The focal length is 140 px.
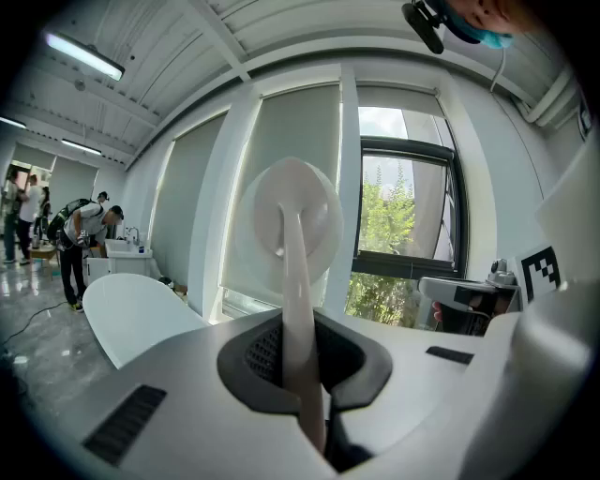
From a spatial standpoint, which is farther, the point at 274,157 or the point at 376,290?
the point at 274,157

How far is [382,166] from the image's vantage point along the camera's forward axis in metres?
0.87

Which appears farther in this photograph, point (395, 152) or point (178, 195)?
point (178, 195)

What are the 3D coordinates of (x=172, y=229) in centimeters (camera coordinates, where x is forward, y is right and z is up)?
(139.9, -159.0, 11.1)

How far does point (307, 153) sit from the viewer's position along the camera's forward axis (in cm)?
92.5

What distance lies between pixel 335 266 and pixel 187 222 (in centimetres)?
154.7

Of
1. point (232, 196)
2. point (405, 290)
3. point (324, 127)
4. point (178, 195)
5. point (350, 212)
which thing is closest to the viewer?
point (350, 212)

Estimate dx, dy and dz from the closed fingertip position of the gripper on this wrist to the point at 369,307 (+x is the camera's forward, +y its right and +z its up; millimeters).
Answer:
(726, 455, -407)

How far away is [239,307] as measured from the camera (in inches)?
47.01

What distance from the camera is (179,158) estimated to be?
1486 millimetres

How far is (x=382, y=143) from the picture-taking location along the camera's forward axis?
837 mm

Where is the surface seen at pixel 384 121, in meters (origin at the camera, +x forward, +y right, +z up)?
(0.871, 0.700, 0.972)

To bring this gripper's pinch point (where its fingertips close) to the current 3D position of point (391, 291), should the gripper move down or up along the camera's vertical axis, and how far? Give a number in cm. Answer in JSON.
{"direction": "down", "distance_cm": 29.2}

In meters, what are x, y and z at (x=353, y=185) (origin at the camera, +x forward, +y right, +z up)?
(0.624, 0.253, 0.252)

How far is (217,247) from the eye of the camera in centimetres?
100.7

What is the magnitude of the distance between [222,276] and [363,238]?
111.4 cm

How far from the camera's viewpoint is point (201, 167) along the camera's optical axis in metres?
1.28

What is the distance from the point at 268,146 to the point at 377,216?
3.256 ft

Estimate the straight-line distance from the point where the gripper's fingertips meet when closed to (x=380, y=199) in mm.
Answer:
973

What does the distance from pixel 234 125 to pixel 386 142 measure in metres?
1.22

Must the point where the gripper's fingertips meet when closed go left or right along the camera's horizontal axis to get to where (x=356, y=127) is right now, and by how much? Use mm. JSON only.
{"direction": "right", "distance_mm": 304}

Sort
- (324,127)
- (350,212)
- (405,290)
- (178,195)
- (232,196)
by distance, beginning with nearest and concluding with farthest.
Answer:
(350,212)
(405,290)
(324,127)
(232,196)
(178,195)

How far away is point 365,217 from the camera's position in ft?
2.90

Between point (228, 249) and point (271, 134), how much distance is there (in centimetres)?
103.4

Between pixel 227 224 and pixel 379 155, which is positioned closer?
pixel 379 155

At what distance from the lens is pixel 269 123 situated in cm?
105.5

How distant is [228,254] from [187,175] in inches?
48.36
